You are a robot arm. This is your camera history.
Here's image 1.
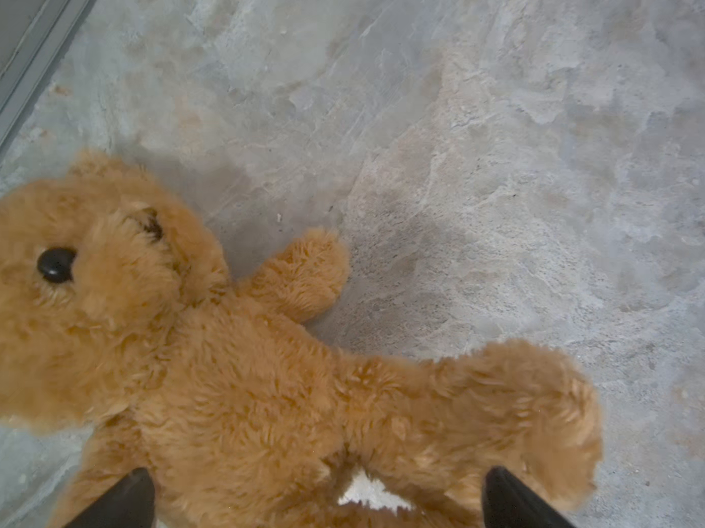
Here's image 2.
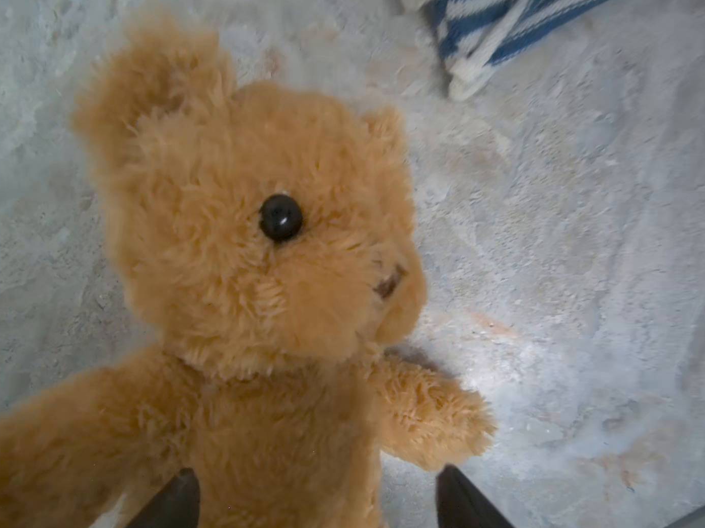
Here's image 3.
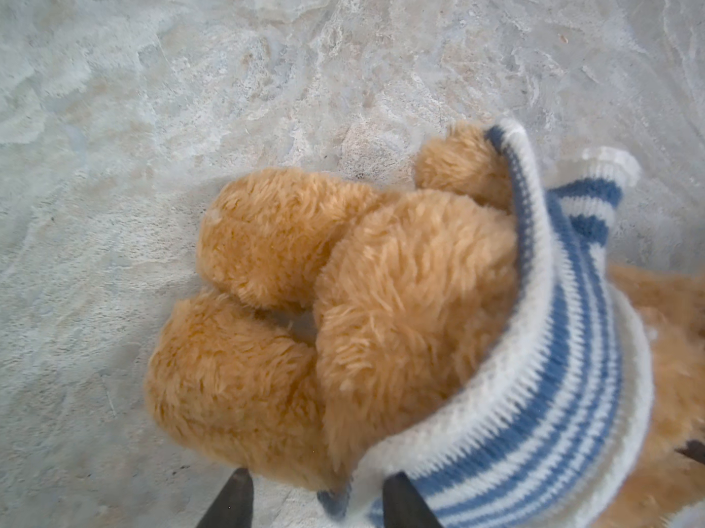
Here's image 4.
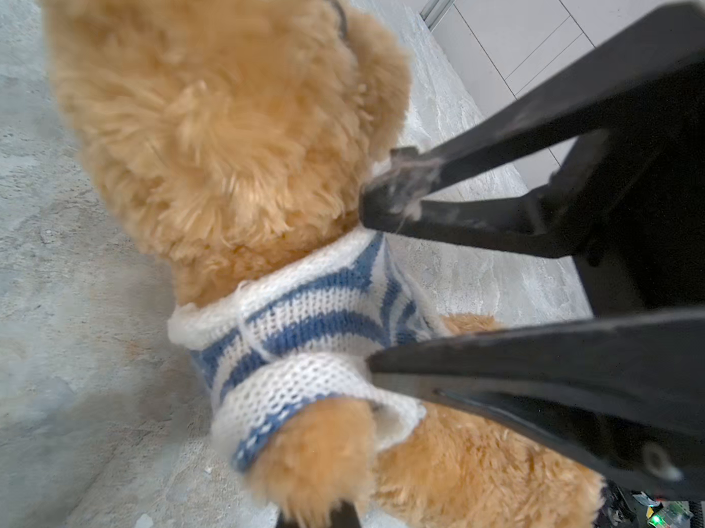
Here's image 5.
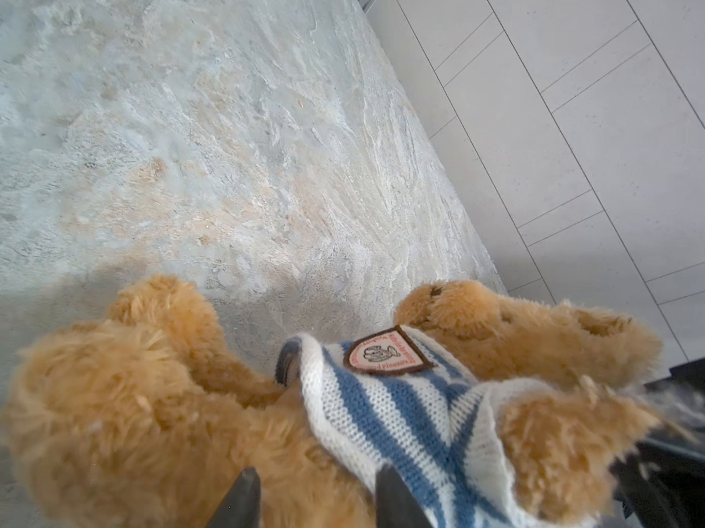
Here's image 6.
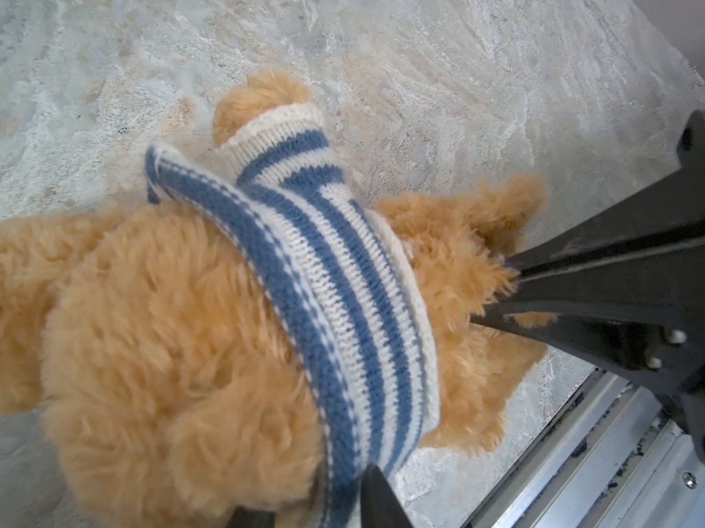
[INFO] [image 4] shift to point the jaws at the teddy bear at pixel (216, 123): left 2 cm / up 8 cm
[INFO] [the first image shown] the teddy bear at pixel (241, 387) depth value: 14 cm
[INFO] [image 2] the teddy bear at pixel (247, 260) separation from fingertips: 6 cm
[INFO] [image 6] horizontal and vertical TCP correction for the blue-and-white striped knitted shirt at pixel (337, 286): right 1 cm / up 5 cm
